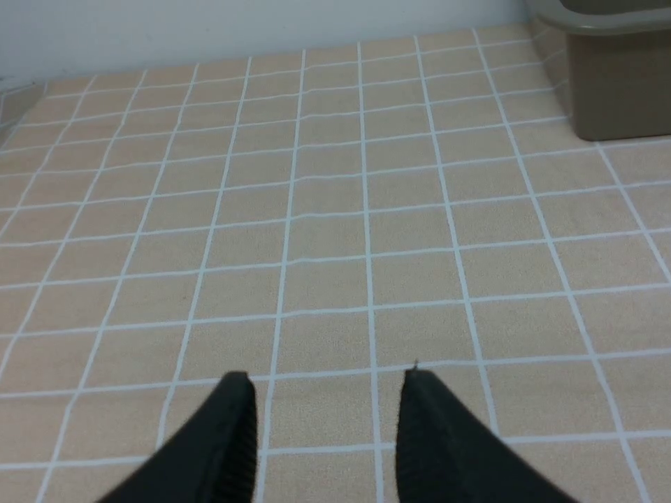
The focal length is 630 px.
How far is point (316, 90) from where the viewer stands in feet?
1.640

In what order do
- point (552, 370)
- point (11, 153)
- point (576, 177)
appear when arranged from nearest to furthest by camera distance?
point (552, 370)
point (576, 177)
point (11, 153)

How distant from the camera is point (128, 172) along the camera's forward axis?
0.443 m

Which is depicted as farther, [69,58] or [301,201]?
[69,58]

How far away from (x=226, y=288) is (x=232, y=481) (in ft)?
0.893

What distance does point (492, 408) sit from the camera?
273mm

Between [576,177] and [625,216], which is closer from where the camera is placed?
[625,216]

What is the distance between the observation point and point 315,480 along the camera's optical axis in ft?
0.844

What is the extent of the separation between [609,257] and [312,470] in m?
0.187

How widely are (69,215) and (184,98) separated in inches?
6.06

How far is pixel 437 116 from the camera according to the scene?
45.0 cm

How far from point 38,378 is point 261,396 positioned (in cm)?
25.5

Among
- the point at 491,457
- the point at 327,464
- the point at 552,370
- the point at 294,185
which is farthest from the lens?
the point at 294,185

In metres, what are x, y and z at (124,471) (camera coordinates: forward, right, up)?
(0.270, -0.091, -0.095)

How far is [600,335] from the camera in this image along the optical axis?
29.5cm

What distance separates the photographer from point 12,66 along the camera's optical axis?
22.56 inches

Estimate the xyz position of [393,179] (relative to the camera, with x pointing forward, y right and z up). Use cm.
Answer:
(40.2, 3.7, 4.6)

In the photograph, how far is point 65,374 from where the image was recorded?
313 millimetres

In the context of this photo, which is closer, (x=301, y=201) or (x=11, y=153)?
(x=301, y=201)

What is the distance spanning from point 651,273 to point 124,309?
273 mm

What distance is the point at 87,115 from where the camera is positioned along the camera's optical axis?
1.685 feet

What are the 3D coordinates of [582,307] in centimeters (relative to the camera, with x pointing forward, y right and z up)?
(30.8, 11.9, -2.7)

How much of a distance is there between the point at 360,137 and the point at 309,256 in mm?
121
